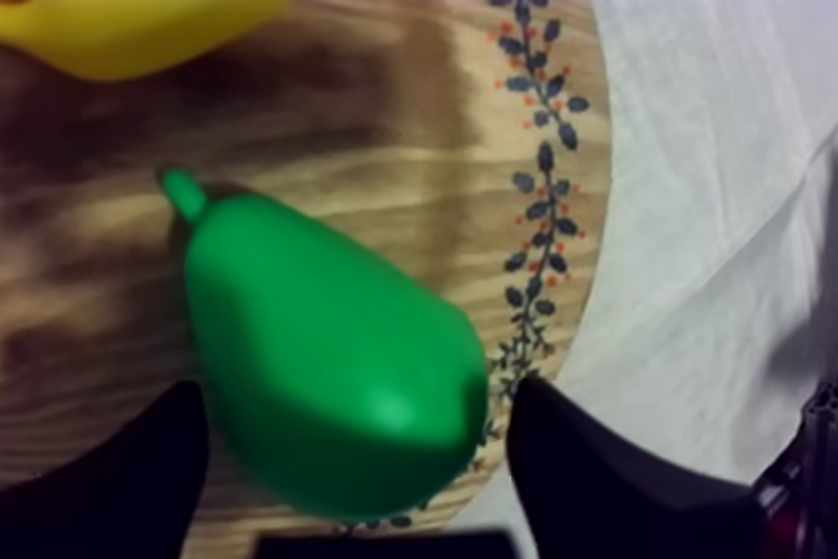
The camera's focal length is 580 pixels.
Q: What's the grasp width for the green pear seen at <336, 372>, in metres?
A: About 0.075 m across.
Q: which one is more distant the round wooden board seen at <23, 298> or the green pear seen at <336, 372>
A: Probably the round wooden board.
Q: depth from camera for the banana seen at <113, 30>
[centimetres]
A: Around 10.8 cm.
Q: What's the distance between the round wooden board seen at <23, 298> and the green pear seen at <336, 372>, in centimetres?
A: It comes to 9.7 cm.
